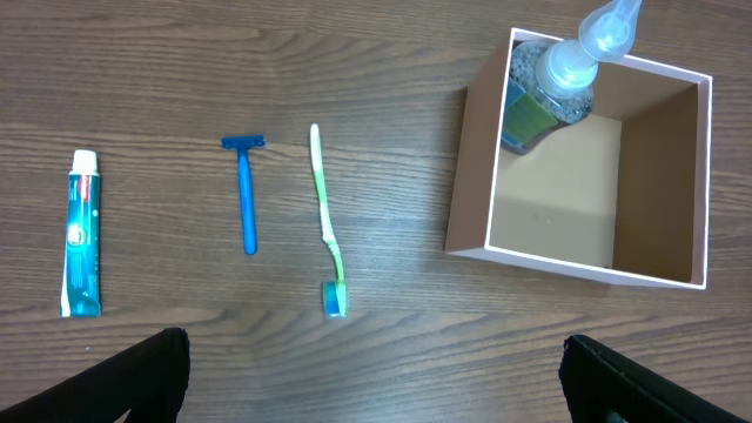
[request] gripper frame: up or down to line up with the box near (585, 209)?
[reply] Down.
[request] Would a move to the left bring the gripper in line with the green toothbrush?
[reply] Yes.
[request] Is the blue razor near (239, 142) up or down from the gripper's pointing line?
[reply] Down.
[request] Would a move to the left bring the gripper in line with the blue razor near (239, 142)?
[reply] Yes.
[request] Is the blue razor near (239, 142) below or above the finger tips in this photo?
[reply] Above.
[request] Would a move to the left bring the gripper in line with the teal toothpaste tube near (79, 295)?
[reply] Yes.
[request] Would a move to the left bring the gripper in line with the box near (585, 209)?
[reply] No.
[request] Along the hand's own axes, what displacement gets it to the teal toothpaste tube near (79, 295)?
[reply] Left 25.9 centimeters, down 13.8 centimeters and forward 19.2 centimeters.
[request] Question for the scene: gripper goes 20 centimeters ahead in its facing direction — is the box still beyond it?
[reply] Yes.
